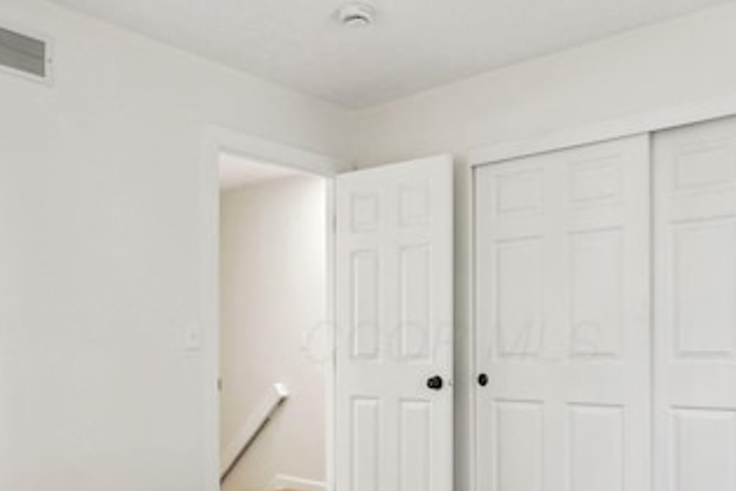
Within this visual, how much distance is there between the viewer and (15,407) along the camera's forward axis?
115 inches

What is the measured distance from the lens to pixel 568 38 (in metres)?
3.38

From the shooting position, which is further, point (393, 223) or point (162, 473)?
point (393, 223)

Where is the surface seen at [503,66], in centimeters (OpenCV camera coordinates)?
(67, -86, 373)

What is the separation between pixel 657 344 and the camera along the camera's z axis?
310 centimetres

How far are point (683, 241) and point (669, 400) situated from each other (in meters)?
0.68

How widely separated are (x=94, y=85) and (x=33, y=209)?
0.60 meters

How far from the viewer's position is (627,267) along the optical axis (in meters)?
3.18

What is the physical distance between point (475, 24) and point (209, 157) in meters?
1.37

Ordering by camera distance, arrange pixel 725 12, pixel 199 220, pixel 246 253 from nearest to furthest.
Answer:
pixel 725 12 → pixel 199 220 → pixel 246 253

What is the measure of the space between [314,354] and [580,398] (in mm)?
2820

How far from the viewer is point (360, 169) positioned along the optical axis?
433 cm

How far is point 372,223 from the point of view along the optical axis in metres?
4.06

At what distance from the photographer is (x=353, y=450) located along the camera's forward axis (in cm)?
400

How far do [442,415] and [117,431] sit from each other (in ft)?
4.84

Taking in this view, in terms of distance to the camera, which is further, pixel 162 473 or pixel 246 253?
pixel 246 253

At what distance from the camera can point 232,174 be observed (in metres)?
6.03

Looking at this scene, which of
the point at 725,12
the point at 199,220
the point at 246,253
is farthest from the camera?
the point at 246,253

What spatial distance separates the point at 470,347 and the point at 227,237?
3.35 metres

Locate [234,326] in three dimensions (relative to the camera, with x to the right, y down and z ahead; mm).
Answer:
(-1101, 703, 6429)

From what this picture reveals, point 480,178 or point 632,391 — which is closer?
point 632,391

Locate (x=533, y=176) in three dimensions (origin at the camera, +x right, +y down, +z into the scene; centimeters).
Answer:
(81, -32, 359)

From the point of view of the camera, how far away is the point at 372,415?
12.9ft
